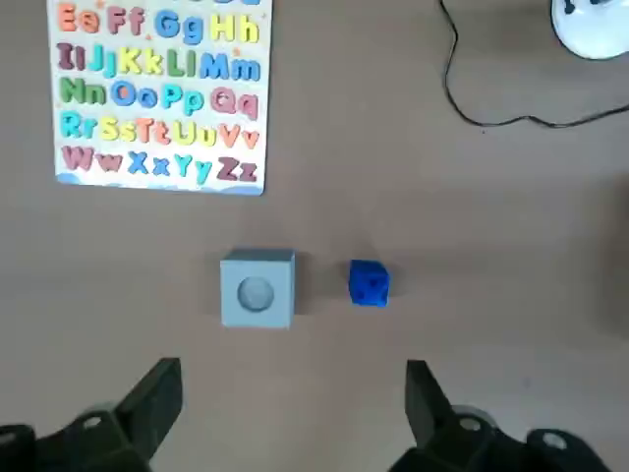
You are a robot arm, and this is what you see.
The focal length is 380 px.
Question: What's the forward offset of the block seen at (x=257, y=275) from the fingertips along the tool axis? A rough figure will do.
Answer: about 332 mm

Question: In this picture, the block seen at (x=257, y=275) is left of the gripper or right?
Answer: left

